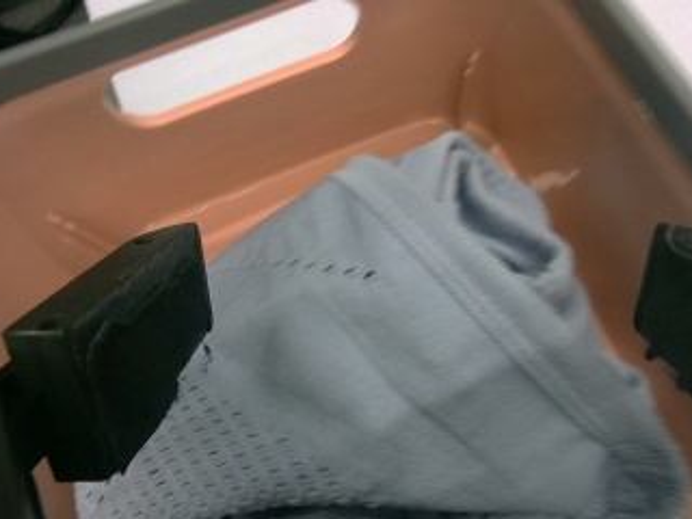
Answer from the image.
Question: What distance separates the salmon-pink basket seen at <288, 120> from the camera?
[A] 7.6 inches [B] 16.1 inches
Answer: A

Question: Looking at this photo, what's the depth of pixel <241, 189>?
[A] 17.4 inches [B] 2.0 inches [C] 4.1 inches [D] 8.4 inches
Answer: D

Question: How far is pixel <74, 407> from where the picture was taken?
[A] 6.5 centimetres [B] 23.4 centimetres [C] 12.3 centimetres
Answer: A

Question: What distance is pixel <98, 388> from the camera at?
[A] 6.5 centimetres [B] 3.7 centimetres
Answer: A

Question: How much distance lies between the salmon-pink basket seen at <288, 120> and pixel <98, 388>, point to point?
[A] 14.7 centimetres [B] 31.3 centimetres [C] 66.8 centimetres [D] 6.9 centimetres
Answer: A

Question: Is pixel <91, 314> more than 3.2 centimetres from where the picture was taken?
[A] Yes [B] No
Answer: A

